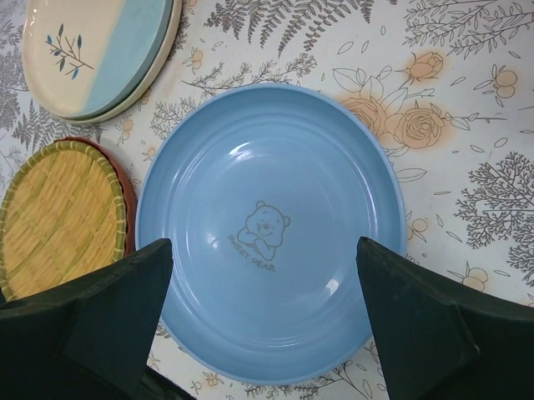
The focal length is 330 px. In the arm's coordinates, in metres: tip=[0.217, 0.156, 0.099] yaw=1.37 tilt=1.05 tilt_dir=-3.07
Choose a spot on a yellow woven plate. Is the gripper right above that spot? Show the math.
Yellow woven plate: pixel (63, 208)
Spot straight below the gripper: (317, 244)
Offset right in the picture ≈ -0.256 m
Offset up in the picture ≈ 0.035 m
Picture right, in the arm's axes = (cos(yaw), sin(yaw)) = (cos(1.37), sin(1.37)) = (0.199, 0.980)
Picture up, in the arm's axes = (-sin(yaw), cos(yaw)) = (-0.980, 0.199)
Move = offset right * picture right + offset up * picture up = -0.256 * (0.199, 0.980) + 0.035 * (-0.980, 0.199) = (-0.085, -0.244) m
New position = tip + move = (0.217, 0.156) + (-0.085, -0.244) = (0.132, -0.088) m
Distance to move = sqrt((-0.085)^2 + (-0.244)^2) = 0.258 m
Lined up (within 0.02 m)? 0.258 >= 0.02, so no
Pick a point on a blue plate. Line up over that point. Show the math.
Blue plate: pixel (265, 187)
Spot straight below the gripper: (317, 244)
Offset right in the picture ≈ -0.039 m
Offset up in the picture ≈ 0.042 m
Picture right, in the arm's axes = (cos(yaw), sin(yaw)) = (cos(1.37), sin(1.37)) = (0.199, 0.980)
Picture up, in the arm's axes = (-sin(yaw), cos(yaw)) = (-0.980, 0.199)
Move = offset right * picture right + offset up * picture up = -0.039 * (0.199, 0.980) + 0.042 * (-0.980, 0.199) = (-0.049, -0.030) m
New position = tip + move = (0.217, 0.156) + (-0.049, -0.030) = (0.168, 0.126) m
Distance to move = sqrt((-0.049)^2 + (-0.030)^2) = 0.057 m
Lined up to begin with (within 0.02 m)? 0.057 >= 0.02, so no
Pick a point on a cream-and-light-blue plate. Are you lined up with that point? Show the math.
Cream-and-light-blue plate: pixel (89, 50)
Spot straight below the gripper: (317, 244)
Offset right in the picture ≈ -0.218 m
Offset up in the picture ≈ 0.187 m
Picture right, in the arm's axes = (cos(yaw), sin(yaw)) = (cos(1.37), sin(1.37)) = (0.199, 0.980)
Picture up, in the arm's axes = (-sin(yaw), cos(yaw)) = (-0.980, 0.199)
Move = offset right * picture right + offset up * picture up = -0.218 * (0.199, 0.980) + 0.187 * (-0.980, 0.199) = (-0.227, -0.176) m
New position = tip + move = (0.217, 0.156) + (-0.227, -0.176) = (-0.010, -0.020) m
Distance to move = sqrt((-0.227)^2 + (-0.176)^2) = 0.287 m
Lined up (within 0.02 m)? 0.287 >= 0.02, so no
